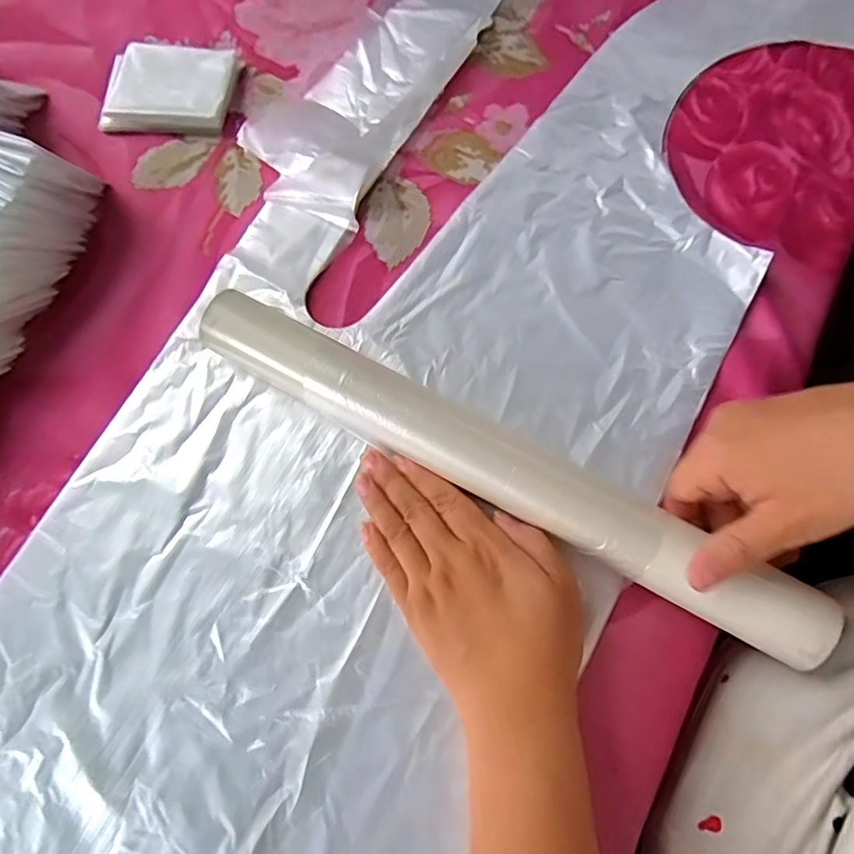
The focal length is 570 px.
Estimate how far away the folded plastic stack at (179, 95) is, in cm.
40.2
